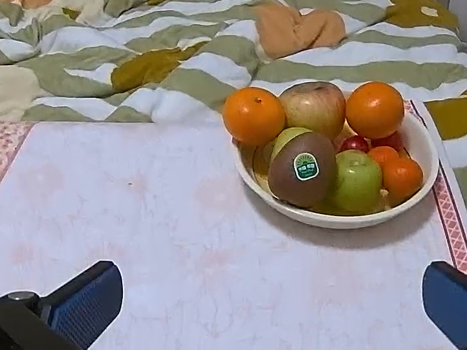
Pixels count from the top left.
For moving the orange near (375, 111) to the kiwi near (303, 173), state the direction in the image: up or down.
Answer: Down
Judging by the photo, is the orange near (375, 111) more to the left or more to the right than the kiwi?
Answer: Right
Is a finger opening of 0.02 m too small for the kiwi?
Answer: Yes
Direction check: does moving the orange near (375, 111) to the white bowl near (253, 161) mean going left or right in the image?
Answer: Left
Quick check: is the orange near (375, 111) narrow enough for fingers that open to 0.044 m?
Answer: No
